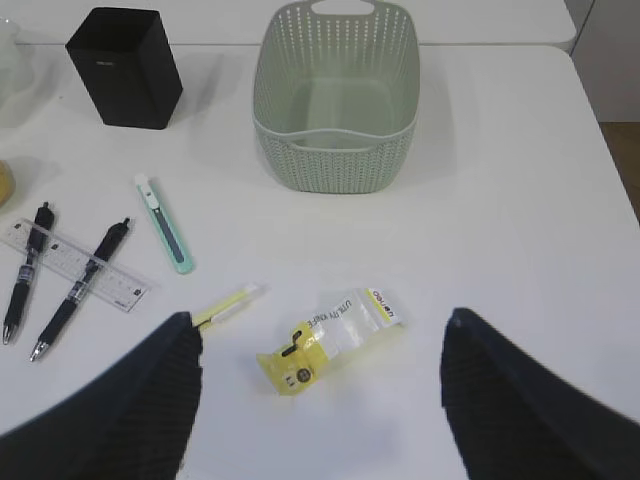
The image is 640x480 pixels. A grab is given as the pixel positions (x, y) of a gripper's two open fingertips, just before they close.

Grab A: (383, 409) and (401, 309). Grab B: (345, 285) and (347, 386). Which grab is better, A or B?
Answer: B

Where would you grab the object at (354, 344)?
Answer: [[325, 302], [364, 364]]

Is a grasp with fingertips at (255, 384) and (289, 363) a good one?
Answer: Yes

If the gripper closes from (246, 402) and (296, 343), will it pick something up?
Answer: No

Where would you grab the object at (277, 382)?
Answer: [[242, 372], [299, 375]]

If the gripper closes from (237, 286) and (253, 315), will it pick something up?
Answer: Yes

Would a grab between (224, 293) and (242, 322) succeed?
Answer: Yes

